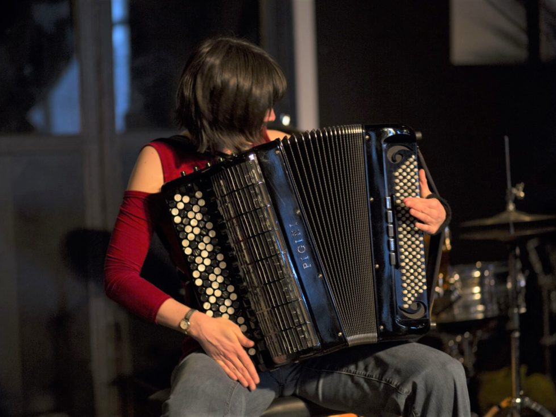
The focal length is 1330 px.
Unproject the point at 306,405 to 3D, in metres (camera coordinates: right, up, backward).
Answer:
(0.07, -0.50, -3.35)

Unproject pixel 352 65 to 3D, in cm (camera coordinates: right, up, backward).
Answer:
(34, 65, -609)

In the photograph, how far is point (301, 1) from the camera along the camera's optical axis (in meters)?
5.84

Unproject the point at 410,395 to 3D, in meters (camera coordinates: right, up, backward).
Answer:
(0.31, -0.44, -3.11)

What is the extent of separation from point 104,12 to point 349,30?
4.31ft

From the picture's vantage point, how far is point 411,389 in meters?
3.11

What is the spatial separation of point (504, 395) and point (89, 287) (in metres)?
2.03

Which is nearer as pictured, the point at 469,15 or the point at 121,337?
the point at 121,337

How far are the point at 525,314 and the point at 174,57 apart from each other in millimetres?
2392

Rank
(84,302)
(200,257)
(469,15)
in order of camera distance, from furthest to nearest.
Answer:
1. (469,15)
2. (84,302)
3. (200,257)

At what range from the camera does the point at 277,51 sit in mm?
5859

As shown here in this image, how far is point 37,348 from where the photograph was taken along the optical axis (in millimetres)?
5163

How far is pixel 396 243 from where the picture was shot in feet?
10.3

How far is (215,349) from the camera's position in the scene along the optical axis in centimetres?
306

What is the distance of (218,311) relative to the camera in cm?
307

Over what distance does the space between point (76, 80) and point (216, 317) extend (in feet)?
7.68

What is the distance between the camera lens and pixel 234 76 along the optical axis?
3407 mm

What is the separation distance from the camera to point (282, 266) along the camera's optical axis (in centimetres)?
304

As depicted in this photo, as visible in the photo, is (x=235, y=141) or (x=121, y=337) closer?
(x=235, y=141)

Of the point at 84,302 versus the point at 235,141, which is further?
the point at 84,302

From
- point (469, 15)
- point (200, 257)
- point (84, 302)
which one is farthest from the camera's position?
point (469, 15)

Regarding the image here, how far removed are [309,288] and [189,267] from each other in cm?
29

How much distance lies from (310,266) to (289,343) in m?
0.19
